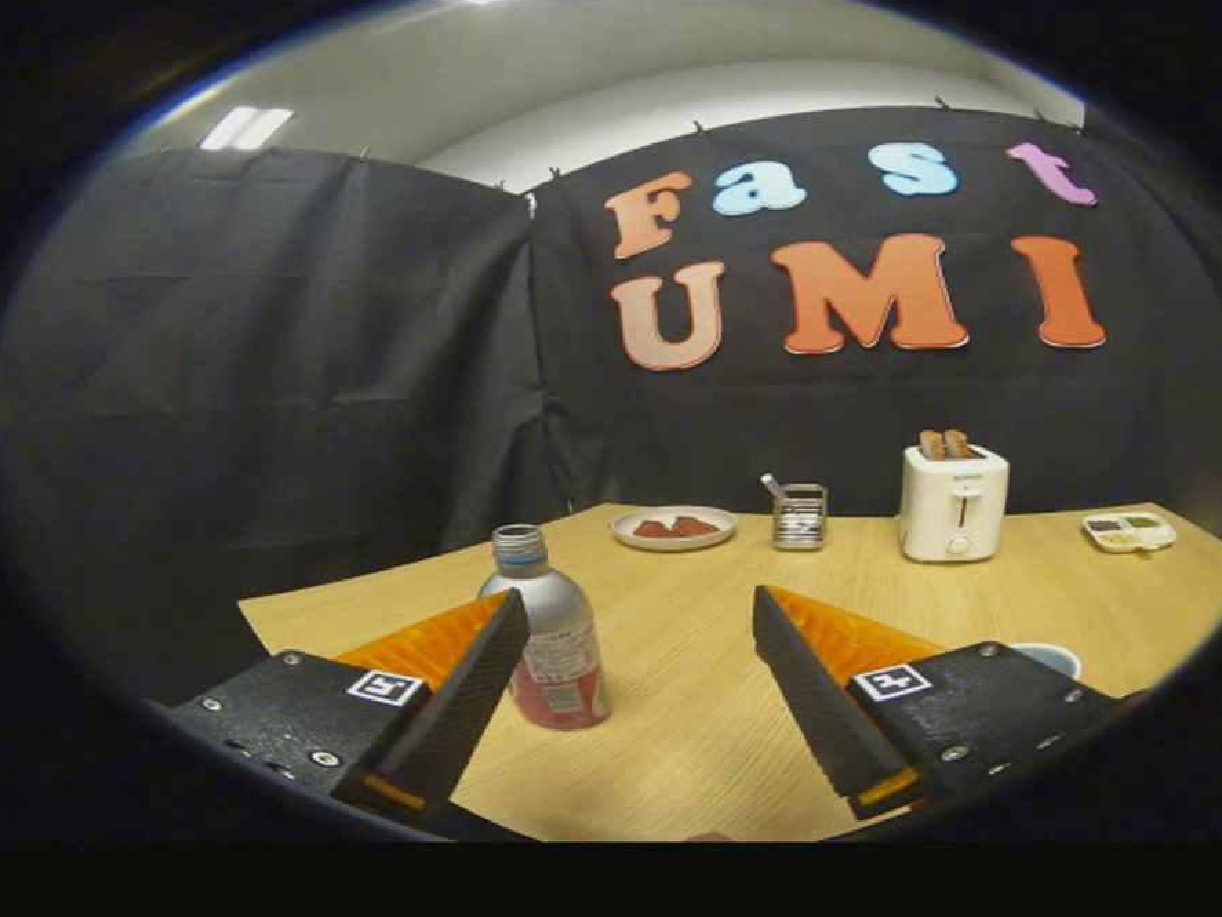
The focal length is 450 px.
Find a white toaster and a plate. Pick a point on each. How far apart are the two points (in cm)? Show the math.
White toaster: pixel (953, 487), depth ≈ 46.4 cm
Plate: pixel (690, 512), depth ≈ 91.0 cm
Difference across the image ≈ 30.4 cm
Depth difference = 91.0 - 46.4 = 44.6 cm
Straight-line distance = sqrt(difference across the image^2 + depth difference^2) = sqrt(30.4^2 + 44.6^2) = 54.0 cm
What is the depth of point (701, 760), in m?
0.22
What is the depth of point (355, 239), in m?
0.98
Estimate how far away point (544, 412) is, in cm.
142.4
